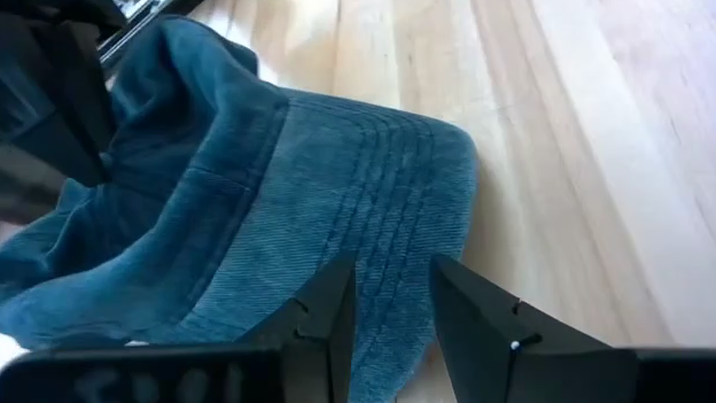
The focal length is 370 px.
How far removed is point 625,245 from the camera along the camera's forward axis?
109mm

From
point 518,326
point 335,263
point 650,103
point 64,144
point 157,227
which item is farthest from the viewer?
point 64,144

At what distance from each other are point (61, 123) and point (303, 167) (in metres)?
0.11

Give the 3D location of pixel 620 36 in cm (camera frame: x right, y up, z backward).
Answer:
(9.7, 6.1, -13.6)

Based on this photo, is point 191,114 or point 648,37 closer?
point 648,37

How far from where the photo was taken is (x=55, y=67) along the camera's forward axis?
0.18 metres

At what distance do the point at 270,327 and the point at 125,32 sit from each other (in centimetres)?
48.2

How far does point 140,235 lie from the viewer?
0.578 feet

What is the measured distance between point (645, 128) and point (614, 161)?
1.4cm

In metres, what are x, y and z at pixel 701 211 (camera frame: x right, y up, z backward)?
(0.097, -0.003, -0.102)

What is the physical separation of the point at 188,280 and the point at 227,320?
2.3 centimetres

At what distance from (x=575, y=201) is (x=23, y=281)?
24.6cm

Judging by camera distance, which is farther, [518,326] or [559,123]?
[559,123]

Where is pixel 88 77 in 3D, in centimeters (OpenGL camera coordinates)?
(-13.7, 6.3, -19.0)

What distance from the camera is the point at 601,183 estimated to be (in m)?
0.12

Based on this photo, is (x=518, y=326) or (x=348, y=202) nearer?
(x=518, y=326)

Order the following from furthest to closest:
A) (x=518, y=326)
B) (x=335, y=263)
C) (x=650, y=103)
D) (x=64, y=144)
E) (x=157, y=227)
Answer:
1. (x=64, y=144)
2. (x=157, y=227)
3. (x=650, y=103)
4. (x=335, y=263)
5. (x=518, y=326)

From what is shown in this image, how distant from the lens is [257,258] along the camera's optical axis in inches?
5.45

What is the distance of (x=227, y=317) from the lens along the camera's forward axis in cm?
13.7

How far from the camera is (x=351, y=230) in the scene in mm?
133

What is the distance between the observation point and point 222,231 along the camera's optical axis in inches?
5.72

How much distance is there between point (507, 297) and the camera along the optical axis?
77mm

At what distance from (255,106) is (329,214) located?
2.30 inches
